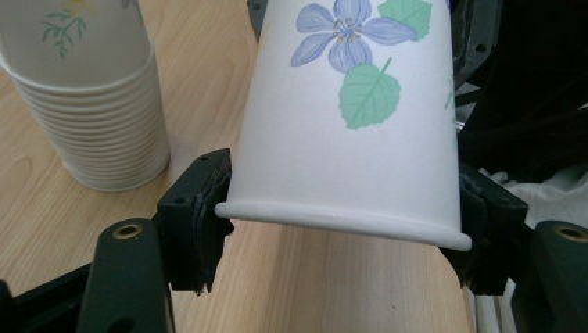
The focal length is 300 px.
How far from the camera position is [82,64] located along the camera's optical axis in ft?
0.456

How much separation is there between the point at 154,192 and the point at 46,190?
7.1 cm

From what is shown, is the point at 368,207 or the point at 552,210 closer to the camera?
the point at 368,207

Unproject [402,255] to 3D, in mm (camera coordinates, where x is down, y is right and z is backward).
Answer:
(72, 88, -238)

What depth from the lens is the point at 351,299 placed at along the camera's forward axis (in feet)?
0.686

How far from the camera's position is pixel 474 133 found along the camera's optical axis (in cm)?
32.7

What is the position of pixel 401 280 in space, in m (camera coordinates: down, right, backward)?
(0.087, 0.082, -0.225)

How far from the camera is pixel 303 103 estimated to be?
0.068m

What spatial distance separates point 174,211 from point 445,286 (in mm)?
233

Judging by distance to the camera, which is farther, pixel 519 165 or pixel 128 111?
pixel 519 165

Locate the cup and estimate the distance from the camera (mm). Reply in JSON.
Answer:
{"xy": [354, 131], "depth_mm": 65}

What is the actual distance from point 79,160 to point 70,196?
0.039 metres

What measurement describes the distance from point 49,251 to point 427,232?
0.223 meters

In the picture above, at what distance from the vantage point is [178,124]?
0.269m

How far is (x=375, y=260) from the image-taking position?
0.231m

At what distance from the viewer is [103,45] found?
0.138m

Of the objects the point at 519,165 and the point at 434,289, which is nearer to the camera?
the point at 434,289

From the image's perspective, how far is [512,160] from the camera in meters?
0.310
